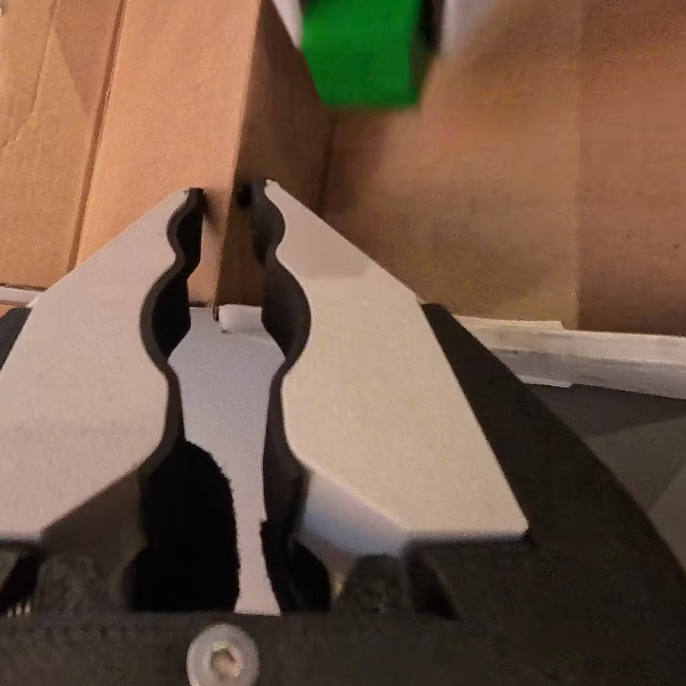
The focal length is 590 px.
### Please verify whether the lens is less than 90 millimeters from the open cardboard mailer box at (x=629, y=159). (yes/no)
No

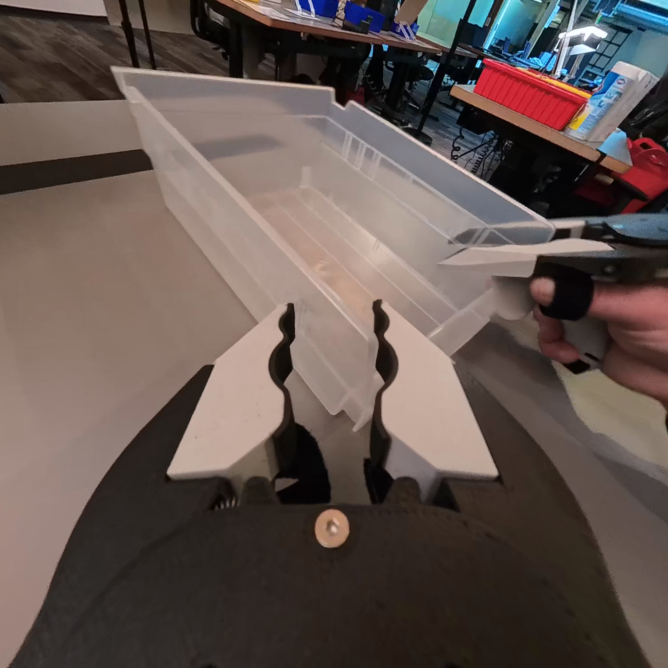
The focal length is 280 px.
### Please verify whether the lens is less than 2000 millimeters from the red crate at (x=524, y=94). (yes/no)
Yes

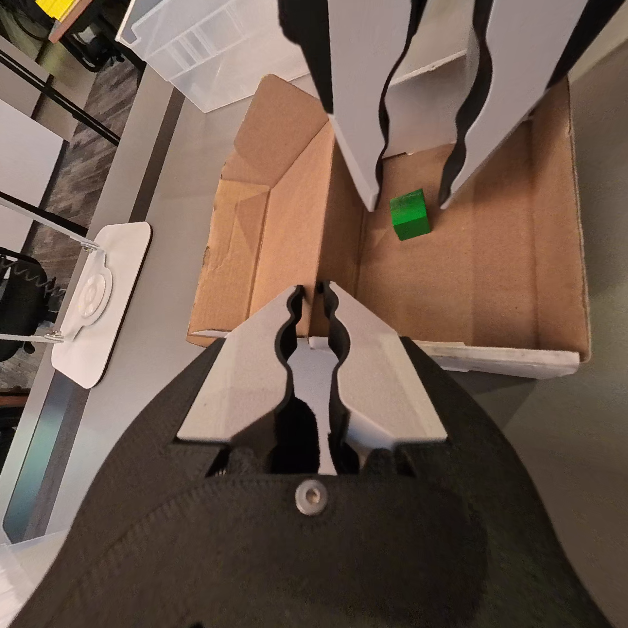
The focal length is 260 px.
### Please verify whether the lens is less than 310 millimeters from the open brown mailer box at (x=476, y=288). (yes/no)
Yes

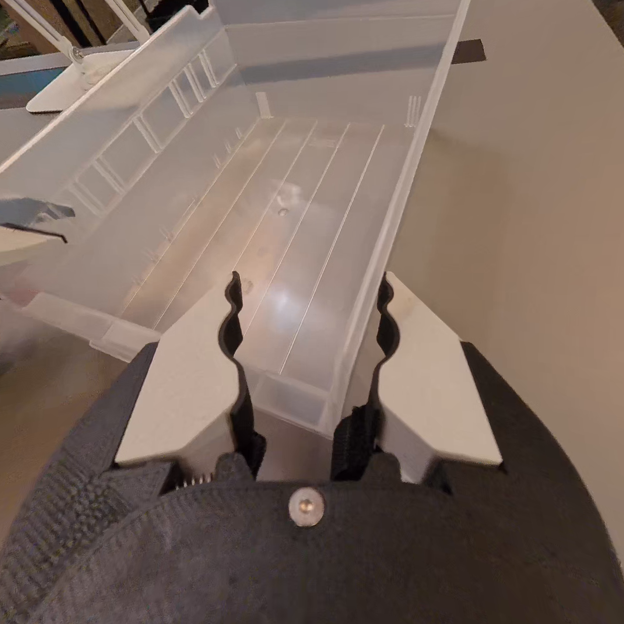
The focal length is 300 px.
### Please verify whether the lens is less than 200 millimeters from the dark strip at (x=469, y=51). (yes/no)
No

